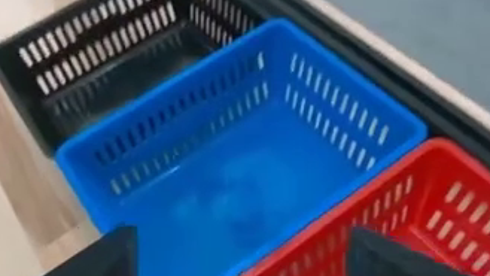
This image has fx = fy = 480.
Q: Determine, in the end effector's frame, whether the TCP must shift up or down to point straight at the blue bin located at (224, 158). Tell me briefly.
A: Shift down.
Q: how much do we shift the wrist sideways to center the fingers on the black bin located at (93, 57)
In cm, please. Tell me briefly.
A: 9 centimetres left, roughly.
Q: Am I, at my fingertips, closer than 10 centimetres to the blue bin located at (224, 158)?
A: No
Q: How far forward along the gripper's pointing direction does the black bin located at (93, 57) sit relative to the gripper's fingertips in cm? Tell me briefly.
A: About 26 centimetres, forward only.
